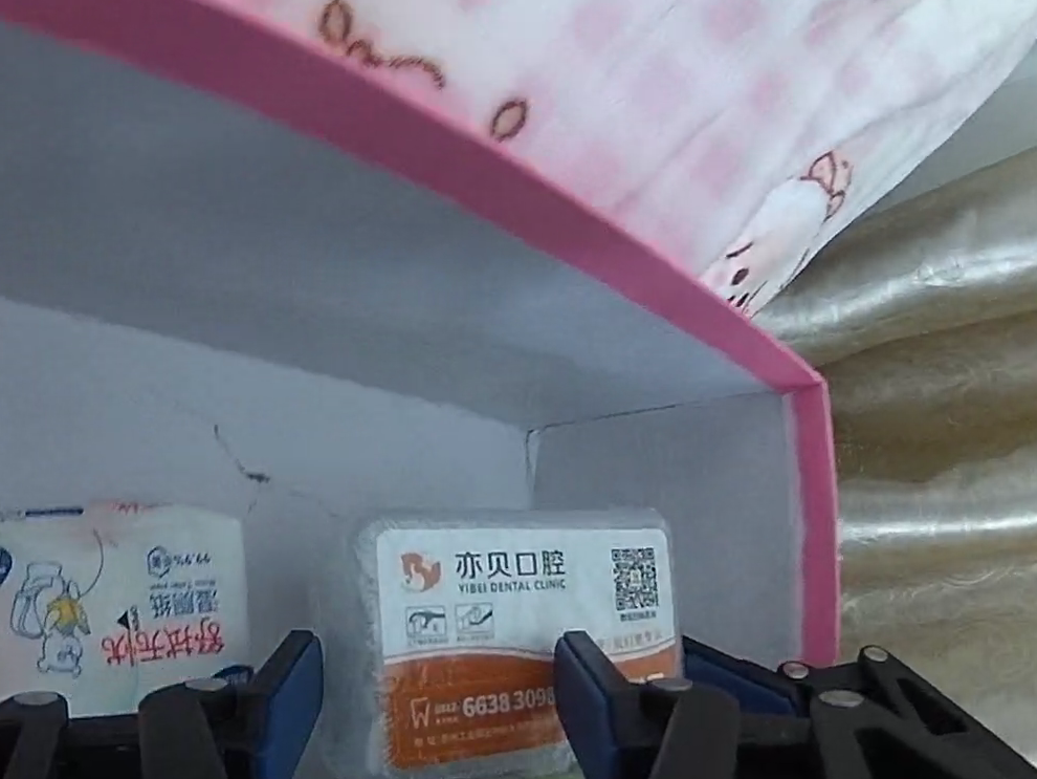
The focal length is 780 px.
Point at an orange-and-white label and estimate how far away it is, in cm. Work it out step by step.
Location: (473, 608)
Edges: (523, 528), (535, 747)
Size in the image = √((535 − 523)² + (747 − 528)²) = 219 px
Real size ≈ 4.3 cm
Depth = focal length × real size / size in the image = 780 × 4.3 / 219 = 15.3 cm
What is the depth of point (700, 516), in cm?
22.7
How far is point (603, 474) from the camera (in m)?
0.25
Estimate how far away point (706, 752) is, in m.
0.08
